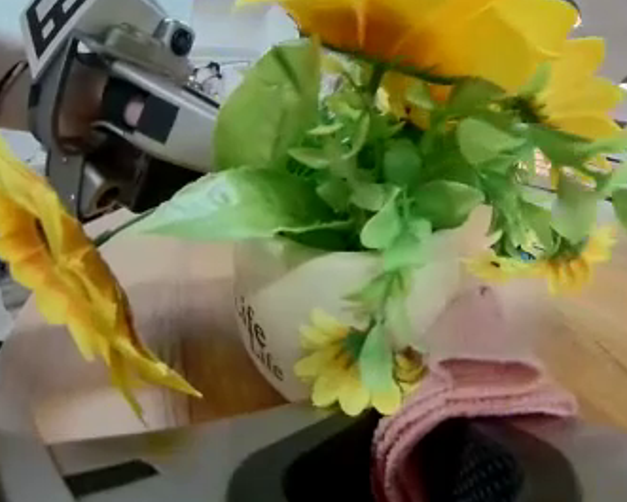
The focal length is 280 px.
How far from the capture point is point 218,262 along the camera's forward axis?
0.279m

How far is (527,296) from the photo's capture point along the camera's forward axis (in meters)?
0.183

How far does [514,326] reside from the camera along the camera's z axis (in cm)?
15.7

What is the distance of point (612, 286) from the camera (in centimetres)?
17.2

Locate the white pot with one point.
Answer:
[266,319]

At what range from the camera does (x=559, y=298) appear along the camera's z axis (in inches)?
6.84

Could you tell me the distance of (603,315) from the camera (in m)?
0.145

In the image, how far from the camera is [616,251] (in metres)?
0.235

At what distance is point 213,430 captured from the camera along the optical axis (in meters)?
0.073

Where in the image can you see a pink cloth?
[451,400]
